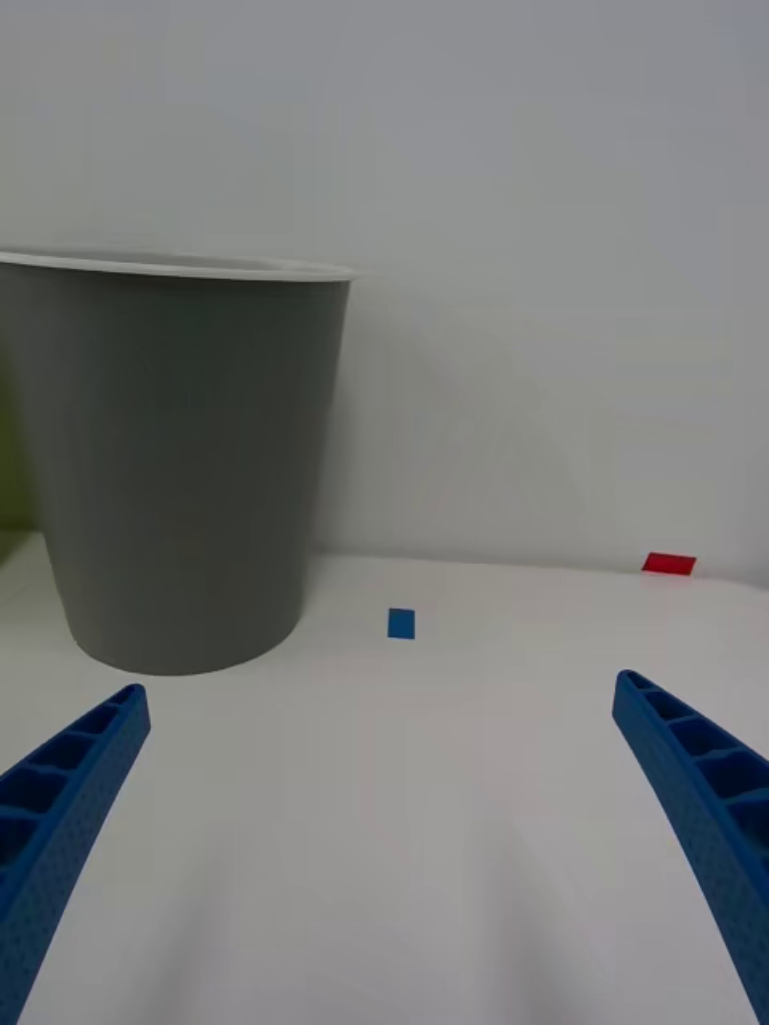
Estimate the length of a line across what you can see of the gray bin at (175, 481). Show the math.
Physical span ≈ 15.9 cm
Opposite edges: (29, 460), (320, 472)
Span in pixels = √((320 - 29)² + (472 - 460)²) = 291 px
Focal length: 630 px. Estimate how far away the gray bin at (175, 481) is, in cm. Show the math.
Distance from the camera = focal length · physical span / span in pixels = 630 · 15.9 / 291 = 34.4 cm
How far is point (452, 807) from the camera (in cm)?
30.1
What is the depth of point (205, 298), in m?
0.28
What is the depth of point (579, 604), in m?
0.49
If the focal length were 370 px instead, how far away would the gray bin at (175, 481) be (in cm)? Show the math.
Distance from the camera = focal length · physical span / span in pixels = 370 · 15.9 / 291 = 20.2 cm
